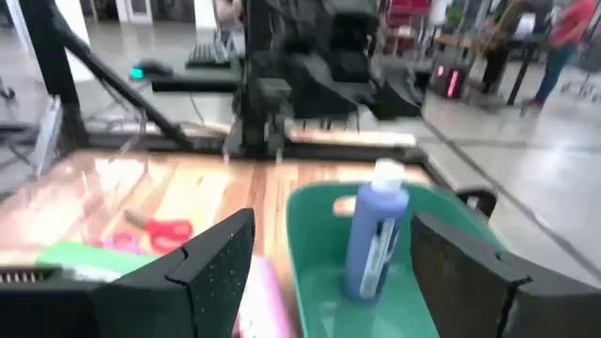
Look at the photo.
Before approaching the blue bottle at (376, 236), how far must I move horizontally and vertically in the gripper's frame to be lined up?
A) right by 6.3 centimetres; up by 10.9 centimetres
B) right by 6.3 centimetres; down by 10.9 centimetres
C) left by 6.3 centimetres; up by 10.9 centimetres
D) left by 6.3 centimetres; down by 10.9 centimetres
B)
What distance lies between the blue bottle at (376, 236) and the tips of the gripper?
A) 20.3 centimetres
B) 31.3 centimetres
A)
